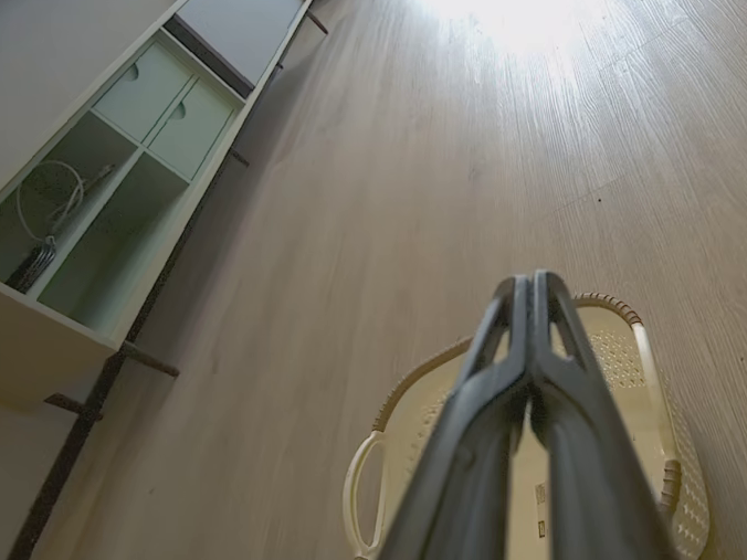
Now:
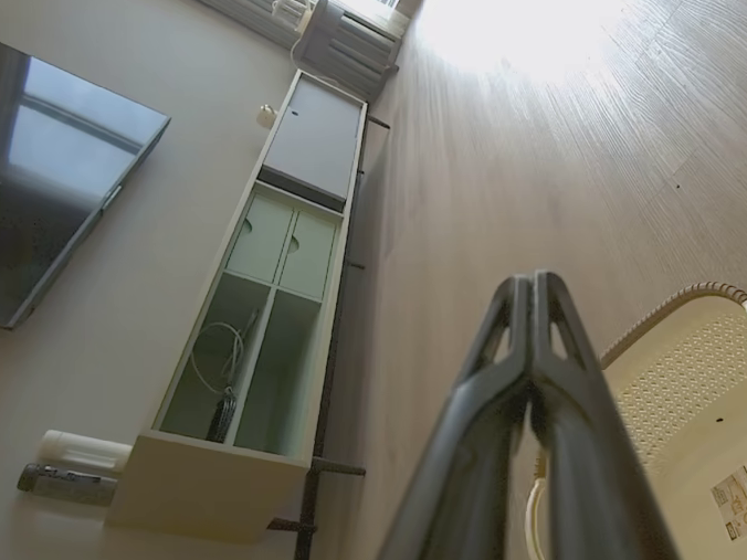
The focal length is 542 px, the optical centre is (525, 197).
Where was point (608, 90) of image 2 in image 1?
[565, 85]
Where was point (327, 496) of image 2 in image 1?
[126, 386]
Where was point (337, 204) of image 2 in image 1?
[243, 88]
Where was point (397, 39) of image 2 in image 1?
out of view
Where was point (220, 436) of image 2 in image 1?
[24, 286]
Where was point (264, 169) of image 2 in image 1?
[175, 19]
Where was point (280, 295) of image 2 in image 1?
[145, 159]
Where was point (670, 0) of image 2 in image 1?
[651, 28]
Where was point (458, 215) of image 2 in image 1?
[368, 148]
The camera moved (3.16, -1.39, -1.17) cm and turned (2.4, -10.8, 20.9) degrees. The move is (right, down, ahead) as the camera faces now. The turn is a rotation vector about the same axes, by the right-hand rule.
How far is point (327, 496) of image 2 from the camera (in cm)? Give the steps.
Match in image 1: (126, 386)
Lens distortion: too large to triangulate
Depth ≈ 144.9 cm
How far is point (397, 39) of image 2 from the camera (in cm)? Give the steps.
Match in image 1: out of view, so can't triangulate
Depth ≈ 309.7 cm
